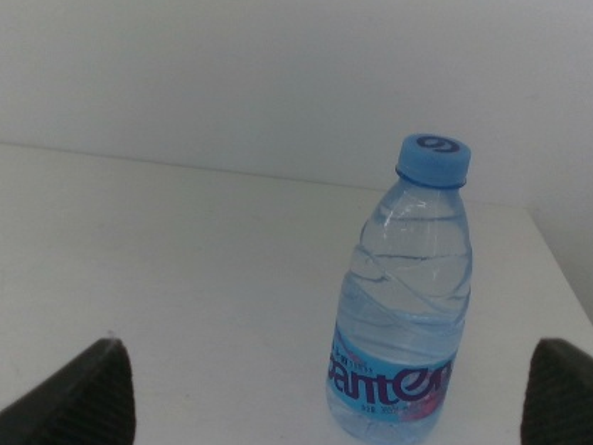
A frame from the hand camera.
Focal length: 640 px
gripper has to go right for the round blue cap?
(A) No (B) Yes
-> (B) Yes
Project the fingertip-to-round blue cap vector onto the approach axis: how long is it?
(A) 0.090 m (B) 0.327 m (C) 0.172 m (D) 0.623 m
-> (C) 0.172 m
